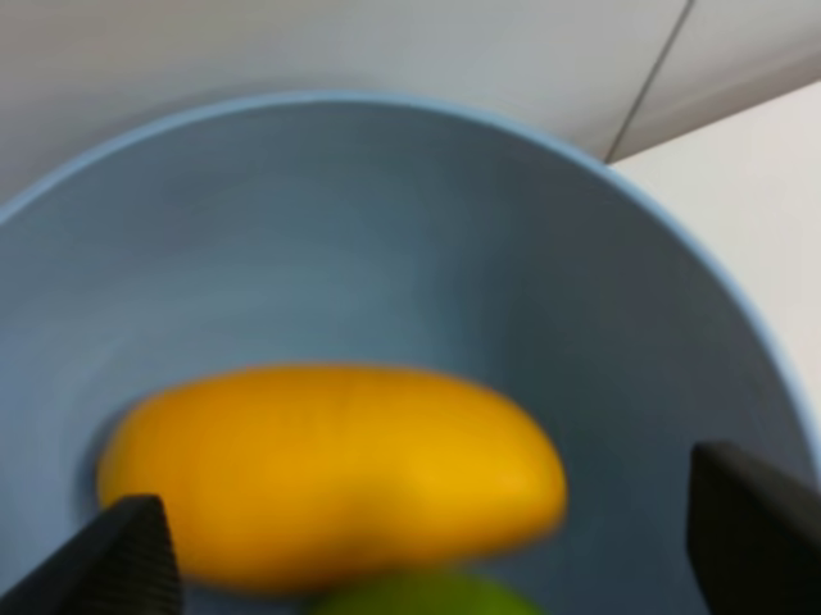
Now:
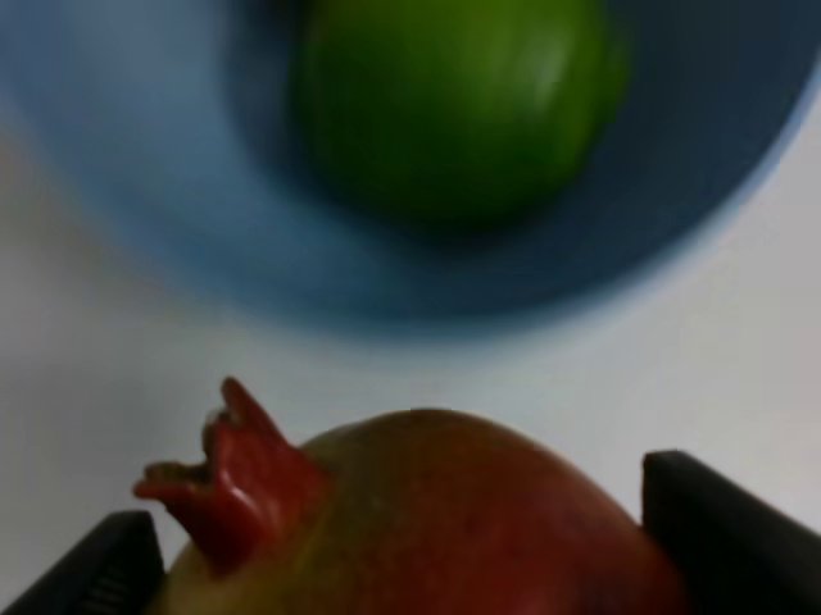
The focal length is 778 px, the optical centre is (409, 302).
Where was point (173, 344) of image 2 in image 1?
out of view
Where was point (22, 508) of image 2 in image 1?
out of view
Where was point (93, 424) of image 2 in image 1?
out of view
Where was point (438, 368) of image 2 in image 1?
out of view
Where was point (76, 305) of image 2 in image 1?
out of view
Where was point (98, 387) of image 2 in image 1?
out of view
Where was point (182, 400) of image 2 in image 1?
out of view
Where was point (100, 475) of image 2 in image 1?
out of view
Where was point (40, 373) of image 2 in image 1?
out of view
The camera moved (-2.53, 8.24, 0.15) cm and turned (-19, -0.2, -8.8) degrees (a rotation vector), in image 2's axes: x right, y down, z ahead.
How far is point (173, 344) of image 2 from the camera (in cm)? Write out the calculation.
Same point in image 1: out of view, so can't triangulate
Depth by eye ≈ 20.8 cm
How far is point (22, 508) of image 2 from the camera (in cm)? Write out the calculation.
Same point in image 1: out of view, so can't triangulate
Depth by eye ≈ 20.1 cm
